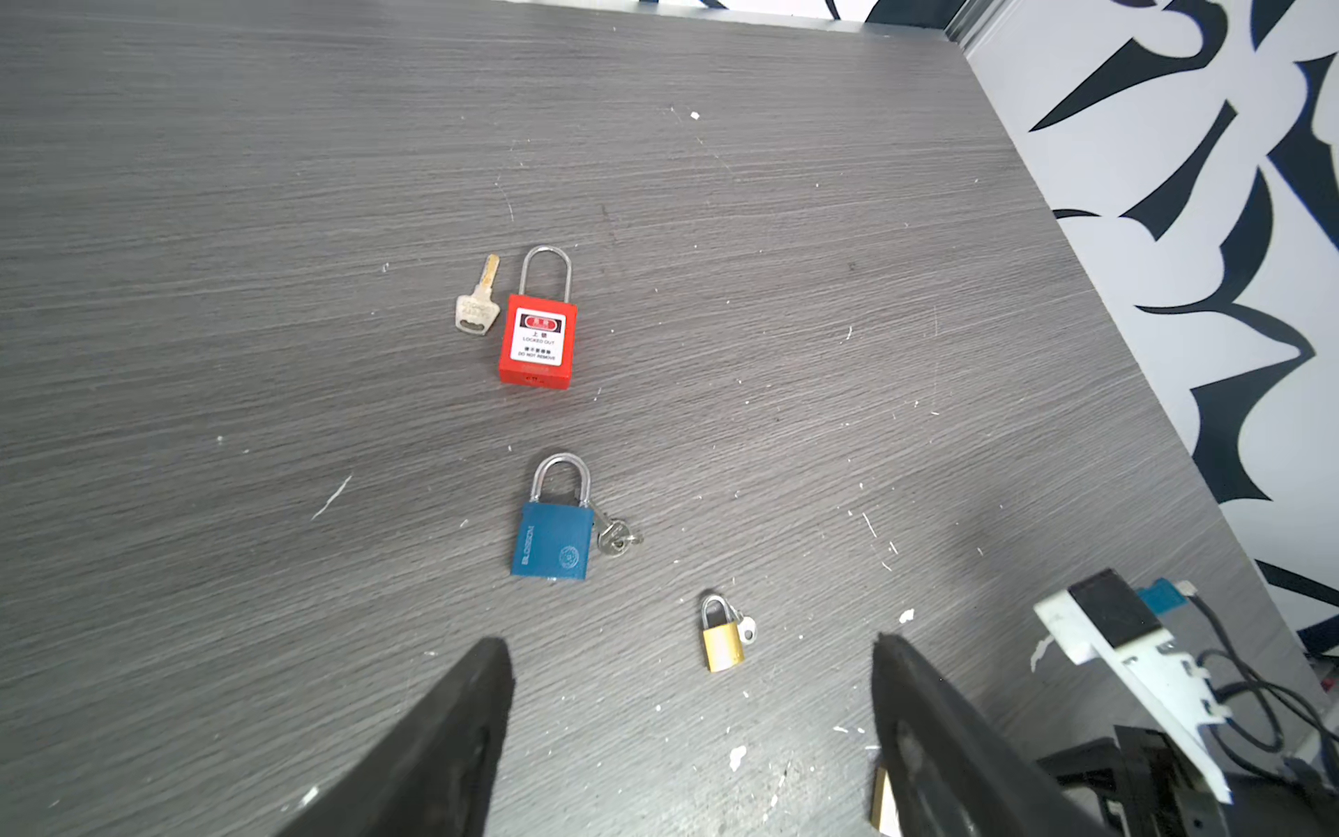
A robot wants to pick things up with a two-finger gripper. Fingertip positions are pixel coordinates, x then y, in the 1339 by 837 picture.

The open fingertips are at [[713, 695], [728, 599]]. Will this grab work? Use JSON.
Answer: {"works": true}

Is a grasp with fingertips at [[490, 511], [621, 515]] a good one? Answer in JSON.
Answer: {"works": true}

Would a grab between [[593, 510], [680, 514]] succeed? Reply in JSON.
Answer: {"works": false, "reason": "finger_hits_object"}

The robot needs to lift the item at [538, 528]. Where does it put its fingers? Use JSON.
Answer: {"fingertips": [[501, 508], [610, 522]]}

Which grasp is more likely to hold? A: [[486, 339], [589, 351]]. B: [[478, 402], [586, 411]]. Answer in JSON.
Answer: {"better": "A", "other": "misses"}

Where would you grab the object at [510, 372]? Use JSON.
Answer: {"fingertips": [[486, 342], [589, 356]]}

